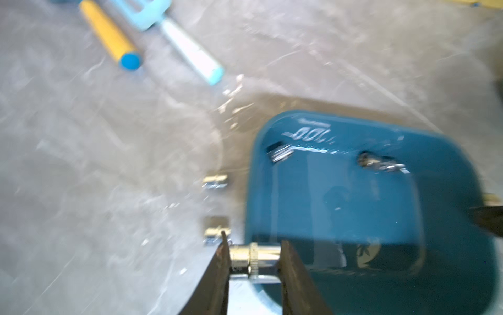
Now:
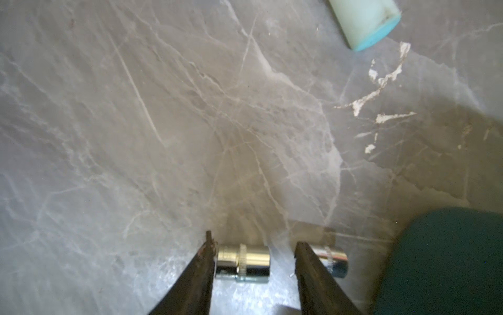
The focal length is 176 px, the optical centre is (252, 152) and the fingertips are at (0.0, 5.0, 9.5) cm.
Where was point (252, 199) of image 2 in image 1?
[177, 164]
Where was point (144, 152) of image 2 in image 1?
[115, 156]
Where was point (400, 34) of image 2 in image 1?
[237, 71]
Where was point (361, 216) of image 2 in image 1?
[238, 158]
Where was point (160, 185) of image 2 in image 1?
[126, 170]
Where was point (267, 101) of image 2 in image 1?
[175, 117]
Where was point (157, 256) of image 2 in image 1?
[130, 206]
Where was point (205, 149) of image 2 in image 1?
[147, 146]
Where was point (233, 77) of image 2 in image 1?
[156, 110]
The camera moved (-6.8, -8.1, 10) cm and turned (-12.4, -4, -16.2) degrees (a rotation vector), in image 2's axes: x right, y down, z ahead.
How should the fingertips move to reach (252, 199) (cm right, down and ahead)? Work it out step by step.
Match in image 1: (177, 164)
Lens distortion: small
Without the rotation = (177, 164) rotated by (12.4, 4, 16.2) degrees = (195, 107)
Parallax in y = 107 - 199 = -92 px
Pixels from centre = 107 - 152 = -45 px
Depth = (focal length · move down - pixels from centre · move ahead) / parallax = (176 · (-8.1) - (-45) · 10) / (-92) = (-1425.6 - (-450)) / (-92) = -975.6 / (-92) = 10.6 cm
Right of the camera ≈ 0.0 cm
Down from the camera ≈ 2.6 cm
Offset = (right, down, depth) - fingertips = (0.0, 2.6, 10.6) - (0.0, 5.0, 9.5) = (0.0, -2.4, 1.1) cm
Between the fingers? no
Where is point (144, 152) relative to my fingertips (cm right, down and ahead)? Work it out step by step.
Match in image 1: (115, 156)
Lens distortion: small
Without the rotation = (115, 156) rotated by (12.4, 4, 16.2) degrees = (138, 82)
Parallax in y = 82 - 152 = -70 px
Pixels from centre = 82 - 152 = -70 px
Depth = (focal length · move down - pixels from centre · move ahead) / parallax = (176 · (-8.1) - (-70) · 10) / (-70) = (-1425.6 - (-700)) / (-70) = -725.6 / (-70) = 10.4 cm
Right of the camera = (x - centre x) · depth / focal length = (144 - 252) · 10.4 / 176 = -6.4 cm
Down from the camera = (y - centre y) · depth / focal length = (152 - 152) · 10.4 / 176 = 0.0 cm
Offset = (right, down, depth) - fingertips = (-6.4, 0.0, 10.4) - (0.0, 5.0, 9.5) = (-6.4, -5.0, 0.9) cm
Between the fingers? no
